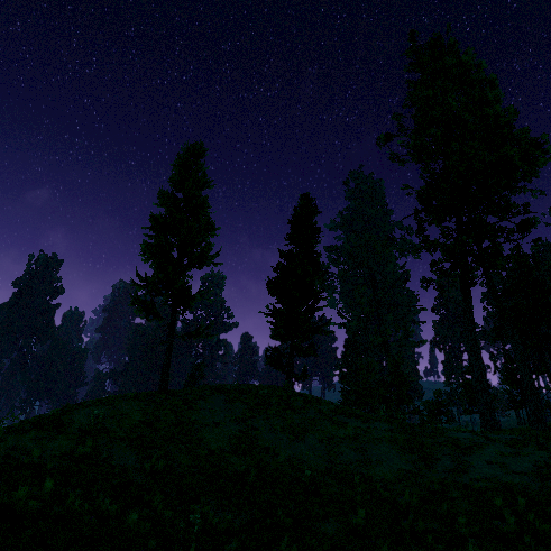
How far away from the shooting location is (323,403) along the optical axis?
2093 centimetres

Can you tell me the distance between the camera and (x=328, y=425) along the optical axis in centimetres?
1765

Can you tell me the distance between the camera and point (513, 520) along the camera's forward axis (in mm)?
9355

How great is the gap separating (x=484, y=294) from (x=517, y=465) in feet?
226

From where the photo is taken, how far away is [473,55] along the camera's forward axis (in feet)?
115

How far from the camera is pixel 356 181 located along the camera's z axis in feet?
246

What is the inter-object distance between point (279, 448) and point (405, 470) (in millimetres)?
4883

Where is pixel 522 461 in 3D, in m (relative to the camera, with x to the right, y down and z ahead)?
(9.73, 7.28, 14.23)

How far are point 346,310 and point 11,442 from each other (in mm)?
69263

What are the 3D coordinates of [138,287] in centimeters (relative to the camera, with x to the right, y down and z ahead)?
(-800, 67, 2137)

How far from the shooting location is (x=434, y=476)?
43.7 feet

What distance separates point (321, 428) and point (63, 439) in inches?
415

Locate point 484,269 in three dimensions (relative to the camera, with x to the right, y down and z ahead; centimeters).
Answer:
(1754, -53, 2962)

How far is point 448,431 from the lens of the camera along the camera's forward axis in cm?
1949

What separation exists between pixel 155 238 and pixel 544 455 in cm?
2162

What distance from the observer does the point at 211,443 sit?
14.4m

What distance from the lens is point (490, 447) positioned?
52.9 feet

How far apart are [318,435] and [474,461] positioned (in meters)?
6.30
